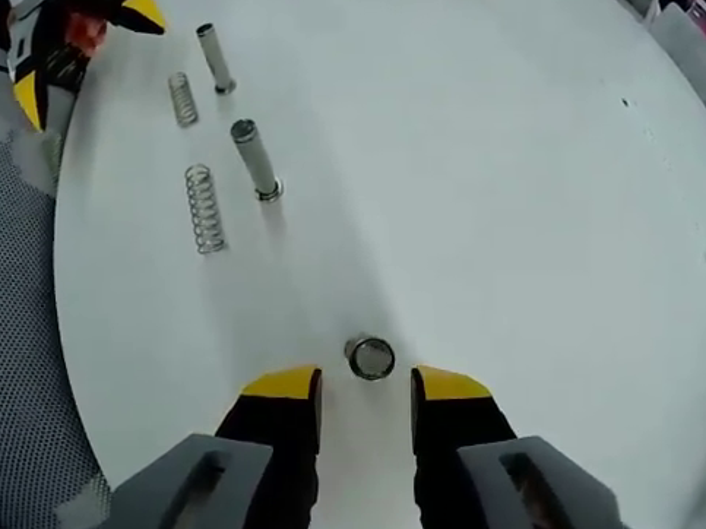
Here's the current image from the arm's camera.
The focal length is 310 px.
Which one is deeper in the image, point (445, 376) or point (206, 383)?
point (206, 383)
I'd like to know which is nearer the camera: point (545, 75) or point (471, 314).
point (471, 314)
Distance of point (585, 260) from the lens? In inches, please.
~6.7 inches
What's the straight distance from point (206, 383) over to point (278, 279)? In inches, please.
~2.7 inches
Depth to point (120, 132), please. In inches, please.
~7.0 inches
